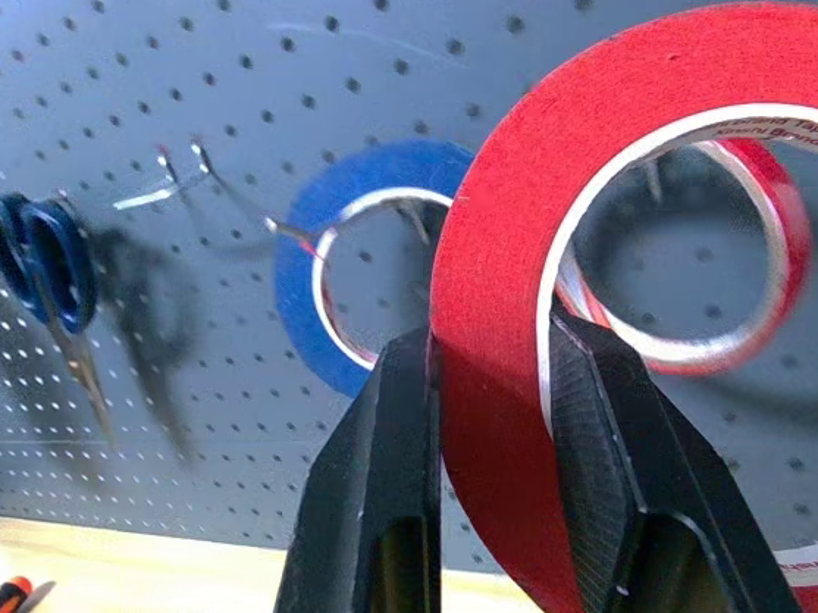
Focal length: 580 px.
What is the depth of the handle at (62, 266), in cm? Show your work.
Real size: about 7.6 cm
Edge pixels: (43, 201), (82, 329)
Size in pixels = sqrt((82 - 43)^2 + (329 - 201)^2) = 134 px
Depth = focal length * real size / size in pixels = 580 * 7.6 / 134 = 32.9 cm
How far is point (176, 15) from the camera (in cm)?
25.4
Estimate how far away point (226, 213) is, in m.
0.291
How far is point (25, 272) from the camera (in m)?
0.329
